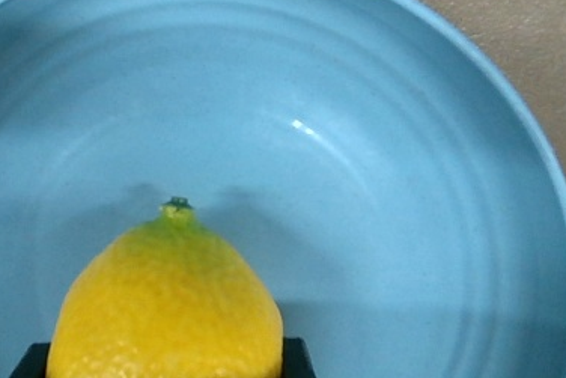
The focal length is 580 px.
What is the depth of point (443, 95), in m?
0.148
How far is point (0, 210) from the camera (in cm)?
17.1
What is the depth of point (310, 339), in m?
0.173
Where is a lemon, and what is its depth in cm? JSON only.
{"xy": [163, 368], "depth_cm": 11.9}
